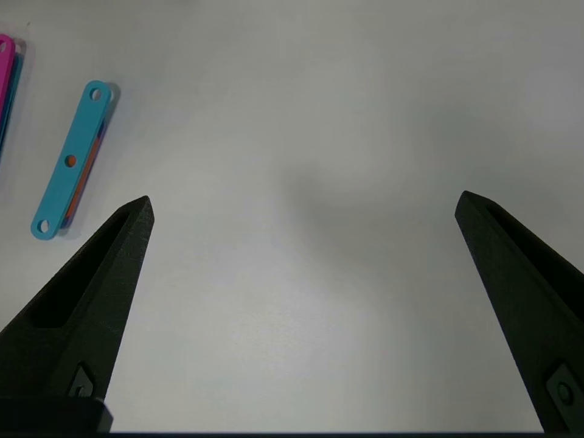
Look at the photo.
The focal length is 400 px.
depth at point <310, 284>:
25 centimeters.
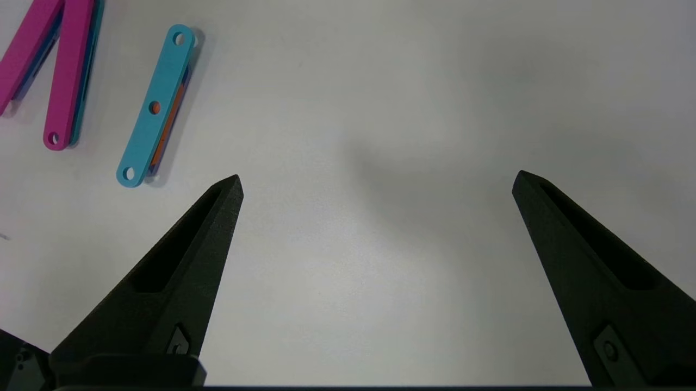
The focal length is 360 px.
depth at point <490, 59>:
22 centimeters.
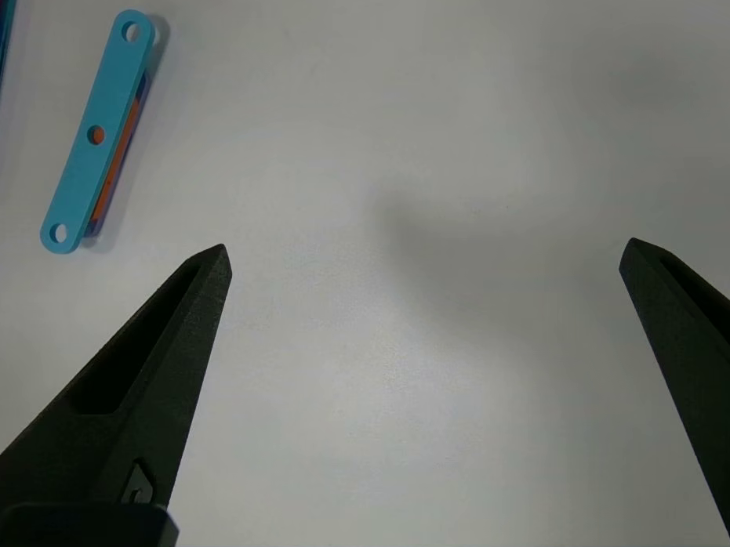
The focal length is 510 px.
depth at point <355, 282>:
23 centimeters.
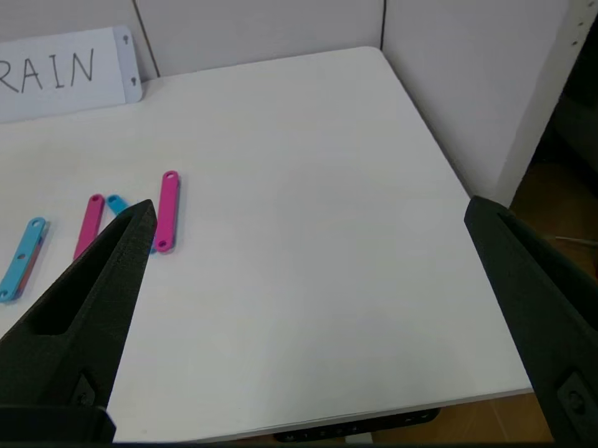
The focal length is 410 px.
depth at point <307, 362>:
35 centimeters.
